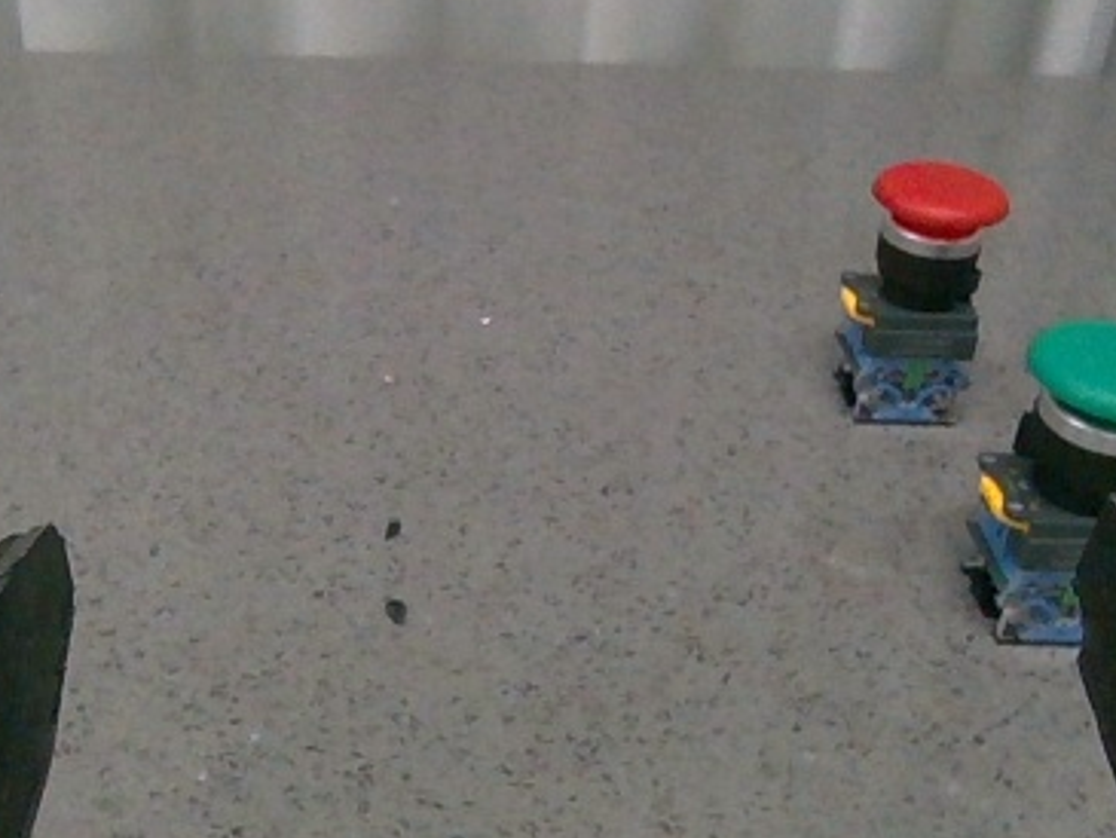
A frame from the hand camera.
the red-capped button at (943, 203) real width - 3.6 centimetres.
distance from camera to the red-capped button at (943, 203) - 35.0 centimetres.
